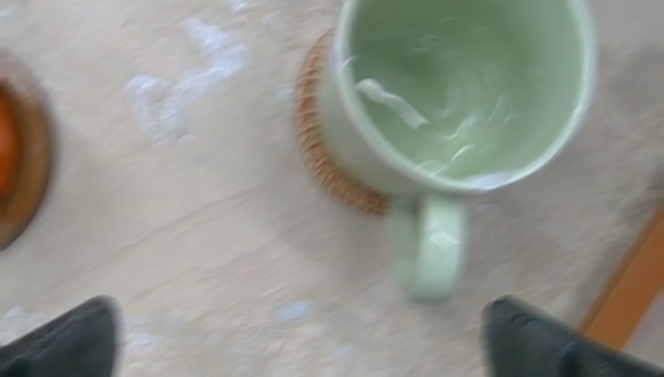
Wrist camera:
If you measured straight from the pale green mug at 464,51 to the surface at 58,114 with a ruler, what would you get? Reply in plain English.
Around 0.18 m.
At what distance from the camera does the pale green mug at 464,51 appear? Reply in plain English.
Estimated at 0.28 m.
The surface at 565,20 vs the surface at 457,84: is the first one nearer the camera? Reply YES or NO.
YES
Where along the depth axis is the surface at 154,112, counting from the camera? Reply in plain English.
About 0.29 m from the camera.
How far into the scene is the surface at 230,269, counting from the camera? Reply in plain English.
0.28 m from the camera.
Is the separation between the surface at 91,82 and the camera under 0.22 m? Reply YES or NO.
NO
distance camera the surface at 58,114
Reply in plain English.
I'd estimate 0.28 m.
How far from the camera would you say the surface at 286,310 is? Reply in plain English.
0.29 m or so.
